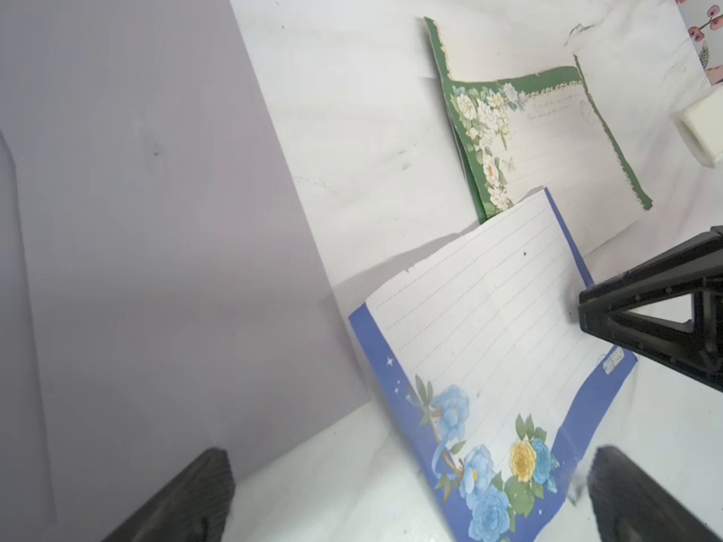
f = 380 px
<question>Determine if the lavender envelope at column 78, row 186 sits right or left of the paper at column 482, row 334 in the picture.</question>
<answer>Left</answer>
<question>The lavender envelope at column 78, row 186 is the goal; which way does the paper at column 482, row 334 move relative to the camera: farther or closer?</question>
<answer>Closer</answer>
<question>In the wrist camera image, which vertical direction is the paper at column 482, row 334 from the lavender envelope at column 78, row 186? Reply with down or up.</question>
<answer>Down</answer>
